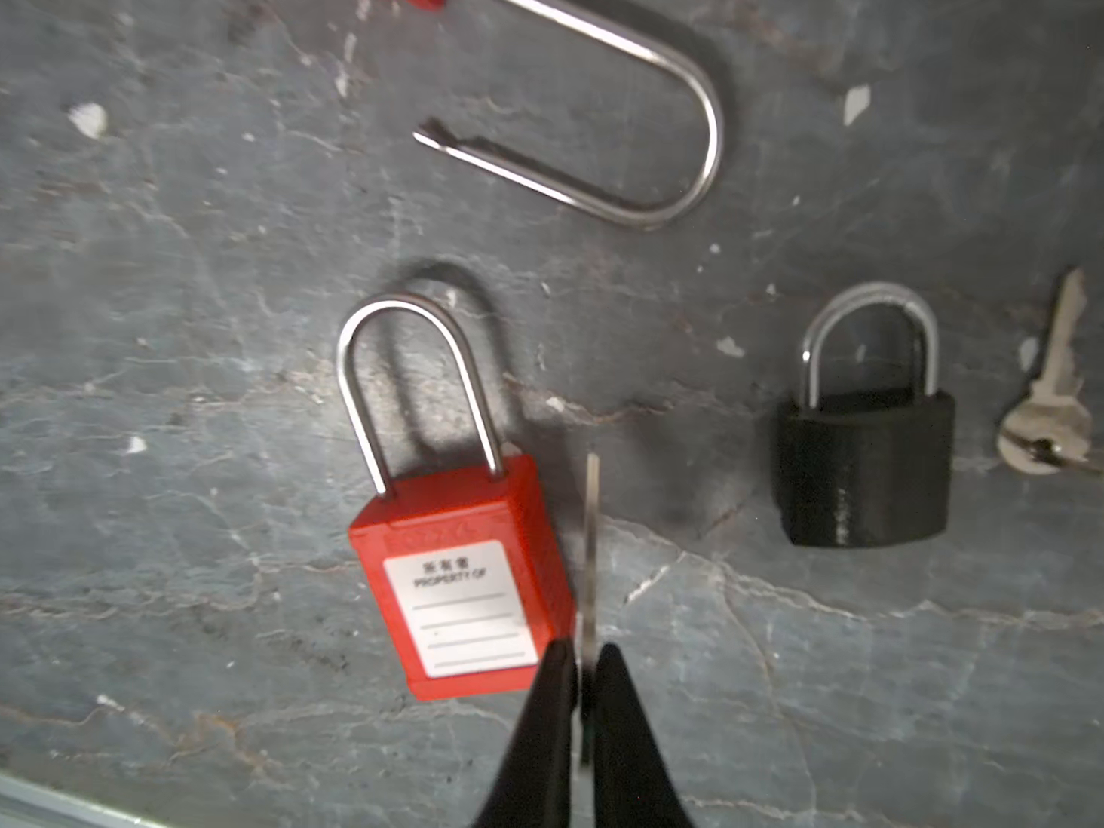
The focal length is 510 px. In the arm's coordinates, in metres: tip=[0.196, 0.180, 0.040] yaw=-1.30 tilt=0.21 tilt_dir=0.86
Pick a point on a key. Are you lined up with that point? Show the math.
Key: at (1049, 421)
Going straight down, the gripper lands at: (592, 557)
Gap right in the picture ~ 0.093 m
Gap up in the picture ~ 0.037 m
Picture right, in the arm's axes = (cos(yaw), sin(yaw)) = (cos(-1.30), sin(-1.30)) = (0.267, -0.964)
Picture up, in the arm's axes = (-sin(yaw), cos(yaw)) = (0.964, 0.267)
Move = gap right * picture right + gap up * picture up = 0.093 * (0.267, -0.964) + 0.037 * (0.964, 0.267) = (0.060, -0.080) m
Target = tip + move = (0.196, 0.180) + (0.060, -0.080) = (0.256, 0.100) m
Length of the move = sqrt(0.060**2 + (-0.080)**2) = 0.100 m
Lined up (within 0.02 m)? 0.100 >= 0.02, so no
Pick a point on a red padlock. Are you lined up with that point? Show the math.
Red padlock: at (451, 537)
Going straight down, the gripper lands at: (592, 557)
Gap right in the picture ~ -0.028 m
Gap up in the picture ~ 0.015 m
Picture right, in the arm's axes = (cos(yaw), sin(yaw)) = (cos(-1.30), sin(-1.30)) = (0.267, -0.964)
Picture up, in the arm's axes = (-sin(yaw), cos(yaw)) = (0.964, 0.267)
Move = gap right * picture right + gap up * picture up = -0.028 * (0.267, -0.964) + 0.015 * (0.964, 0.267) = (0.007, 0.031) m
Target = tip + move = (0.196, 0.180) + (0.007, 0.031) = (0.203, 0.211) m
Length of the move = sqrt(0.007**2 + 0.031**2) = 0.032 m
Lined up (within 0.02 m)? 0.032 >= 0.02, so no
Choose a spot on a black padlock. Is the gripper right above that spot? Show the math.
Black padlock: at (863, 446)
Going straight down, the gripper lands at: (592, 557)
Gap right in the picture ~ 0.053 m
Gap up in the picture ~ 0.035 m
Picture right, in the arm's axes = (cos(yaw), sin(yaw)) = (cos(-1.30), sin(-1.30)) = (0.267, -0.964)
Picture up, in the arm's axes = (-sin(yaw), cos(yaw)) = (0.964, 0.267)
Move = gap right * picture right + gap up * picture up = 0.053 * (0.267, -0.964) + 0.035 * (0.964, 0.267) = (0.048, -0.042) m
Target = tip + move = (0.196, 0.180) + (0.048, -0.042) = (0.244, 0.138) m
Length of the move = sqrt(0.048**2 + (-0.042)**2) = 0.064 m
Lined up (within 0.02 m)? 0.064 >= 0.02, so no
